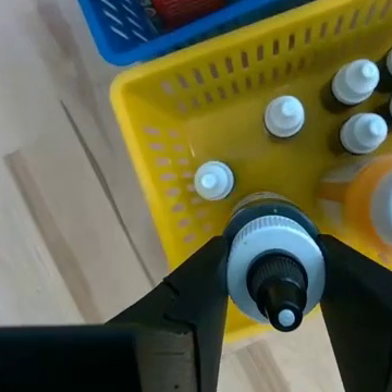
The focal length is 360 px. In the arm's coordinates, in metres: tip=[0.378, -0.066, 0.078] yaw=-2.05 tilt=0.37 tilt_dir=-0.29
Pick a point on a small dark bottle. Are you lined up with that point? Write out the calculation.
Small dark bottle: pixel (273, 267)
Going straight down, the gripper lands at: (279, 254)
Gap right in the image ~ -0.002 m
Gap up in the image ~ 0.001 m
Image right, in the arm's axes = (cos(yaw), sin(yaw)) = (cos(-2.05), sin(-2.05)) = (-0.461, -0.887)
Image up, in the arm's axes = (-sin(yaw), cos(yaw)) = (0.887, -0.461)
Move = gap right * image right + gap up * image up = -0.002 * (-0.461, -0.887) + 0.001 * (0.887, -0.461) = (0.002, 0.001) m
Goal = tip + move = (0.378, -0.066) + (0.002, 0.001) = (0.380, -0.065) m
Length of the move = sqrt(0.002**2 + 0.001**2) = 0.002 m
Lined up (within 0.02 m)? 0.002 < 0.02, so yes
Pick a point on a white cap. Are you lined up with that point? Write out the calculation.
White cap: pixel (239, 259)
Going straight down, the gripper lands at: (279, 254)
Gap right in the image ~ -0.011 m
Gap up in the image ~ 0.002 m
Image right, in the arm's axes = (cos(yaw), sin(yaw)) = (cos(-2.05), sin(-2.05)) = (-0.461, -0.887)
Image up, in the arm's axes = (-sin(yaw), cos(yaw)) = (0.887, -0.461)
Move = gap right * image right + gap up * image up = -0.011 * (-0.461, -0.887) + 0.002 * (0.887, -0.461) = (0.007, 0.009) m
Goal = tip + move = (0.378, -0.066) + (0.007, 0.009) = (0.385, -0.057) m
Length of the move = sqrt(0.007**2 + 0.009**2) = 0.011 m
Lined up (within 0.02 m)? 0.011 < 0.02, so yes
